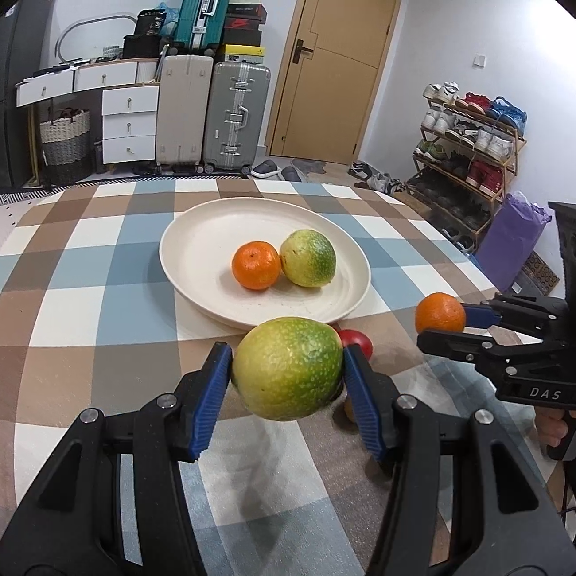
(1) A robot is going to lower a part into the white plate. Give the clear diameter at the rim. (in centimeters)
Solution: ~18.9cm
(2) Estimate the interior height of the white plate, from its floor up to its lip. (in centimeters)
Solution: ~2.4cm
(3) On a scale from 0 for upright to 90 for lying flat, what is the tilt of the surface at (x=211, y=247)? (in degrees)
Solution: ~85 degrees
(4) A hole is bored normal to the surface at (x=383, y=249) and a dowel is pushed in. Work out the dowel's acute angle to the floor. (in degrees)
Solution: ~90 degrees
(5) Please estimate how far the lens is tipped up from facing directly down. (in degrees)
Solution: ~49 degrees
